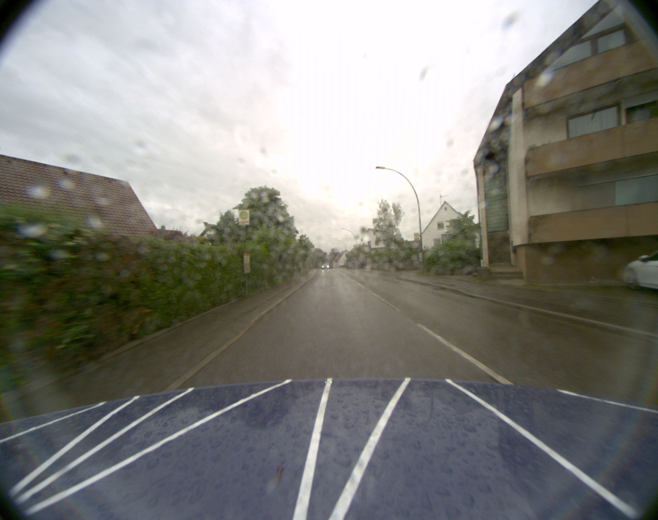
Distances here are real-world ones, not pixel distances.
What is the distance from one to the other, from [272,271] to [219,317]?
23.1ft

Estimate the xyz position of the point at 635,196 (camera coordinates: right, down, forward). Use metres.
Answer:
(11.47, -2.48, 8.70)

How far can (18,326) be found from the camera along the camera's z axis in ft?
8.98

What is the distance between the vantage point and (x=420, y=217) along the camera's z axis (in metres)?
20.6

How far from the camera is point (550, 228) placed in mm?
8895

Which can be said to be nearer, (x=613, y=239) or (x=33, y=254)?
(x=33, y=254)

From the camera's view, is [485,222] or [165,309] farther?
[485,222]

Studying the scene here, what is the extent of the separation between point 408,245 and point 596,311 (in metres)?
48.3

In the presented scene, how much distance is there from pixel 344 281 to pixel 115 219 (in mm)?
16329

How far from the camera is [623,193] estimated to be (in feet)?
28.1

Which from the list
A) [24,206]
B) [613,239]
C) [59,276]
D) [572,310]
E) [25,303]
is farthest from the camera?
[24,206]

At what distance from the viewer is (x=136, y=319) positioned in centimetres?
423

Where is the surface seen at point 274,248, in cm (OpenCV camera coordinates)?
(-365, -91, 1507)

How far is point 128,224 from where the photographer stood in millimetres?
15170

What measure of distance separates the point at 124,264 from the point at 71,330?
1172mm

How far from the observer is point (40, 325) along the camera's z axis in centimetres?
304

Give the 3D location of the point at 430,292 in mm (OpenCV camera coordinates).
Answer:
(4986, 1457, 11460)

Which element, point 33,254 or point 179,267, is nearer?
point 33,254

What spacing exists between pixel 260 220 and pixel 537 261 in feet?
80.5

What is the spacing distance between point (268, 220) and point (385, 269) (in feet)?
54.3

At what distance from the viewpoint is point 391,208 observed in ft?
160

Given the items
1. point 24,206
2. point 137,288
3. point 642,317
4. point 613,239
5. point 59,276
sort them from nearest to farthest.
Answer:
point 59,276 → point 137,288 → point 642,317 → point 613,239 → point 24,206

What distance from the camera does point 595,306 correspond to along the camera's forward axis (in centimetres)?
643
